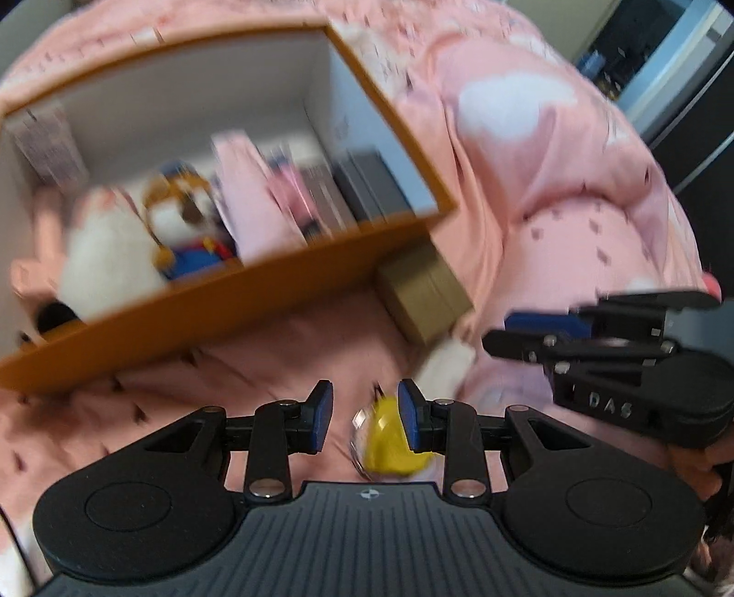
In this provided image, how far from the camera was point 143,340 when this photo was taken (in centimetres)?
15.9

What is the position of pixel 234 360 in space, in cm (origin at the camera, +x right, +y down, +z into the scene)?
(-9.5, 4.0, 22.8)

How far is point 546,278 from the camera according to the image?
230mm

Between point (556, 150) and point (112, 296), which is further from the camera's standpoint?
point (556, 150)

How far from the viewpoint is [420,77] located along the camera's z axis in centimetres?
39.9

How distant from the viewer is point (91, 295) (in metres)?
0.15

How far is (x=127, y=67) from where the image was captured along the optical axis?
16.7 centimetres

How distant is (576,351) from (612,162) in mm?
249

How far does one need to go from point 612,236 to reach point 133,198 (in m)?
0.42

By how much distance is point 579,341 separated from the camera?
5.48 inches

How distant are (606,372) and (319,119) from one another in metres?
0.32

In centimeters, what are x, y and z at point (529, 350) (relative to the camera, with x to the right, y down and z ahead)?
(8.2, 2.3, 15.8)

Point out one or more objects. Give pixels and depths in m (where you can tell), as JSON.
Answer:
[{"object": "dark doorway", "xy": [636, 47]}, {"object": "orange box", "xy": [219, 317], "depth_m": 0.186}, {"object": "dark case", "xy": [367, 184], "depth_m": 0.223}]

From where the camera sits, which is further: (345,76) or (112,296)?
(345,76)

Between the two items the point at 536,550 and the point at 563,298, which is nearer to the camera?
the point at 536,550

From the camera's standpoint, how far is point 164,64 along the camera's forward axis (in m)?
0.19

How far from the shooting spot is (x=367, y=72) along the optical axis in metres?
0.21

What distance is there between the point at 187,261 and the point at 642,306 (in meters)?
0.28
